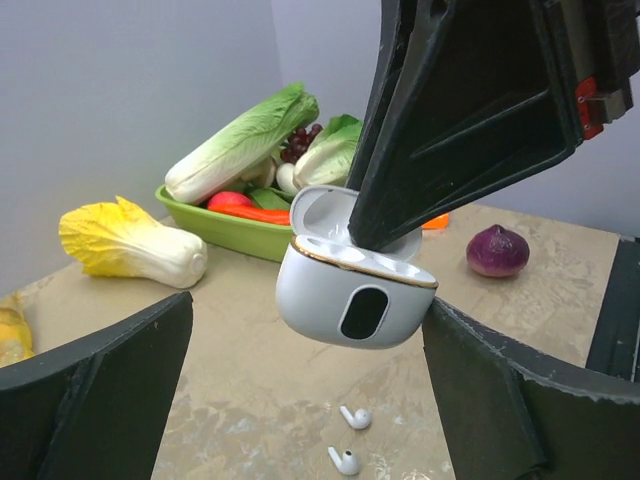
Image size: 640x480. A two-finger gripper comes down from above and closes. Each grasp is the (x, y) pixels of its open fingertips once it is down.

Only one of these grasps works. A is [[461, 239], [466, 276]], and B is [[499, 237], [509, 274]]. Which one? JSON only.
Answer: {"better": "B", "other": "slips"}

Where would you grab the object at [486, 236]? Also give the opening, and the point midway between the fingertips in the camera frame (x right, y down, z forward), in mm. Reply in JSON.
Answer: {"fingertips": [[462, 248], [534, 255]], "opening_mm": 88, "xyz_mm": [222, 11, 503]}

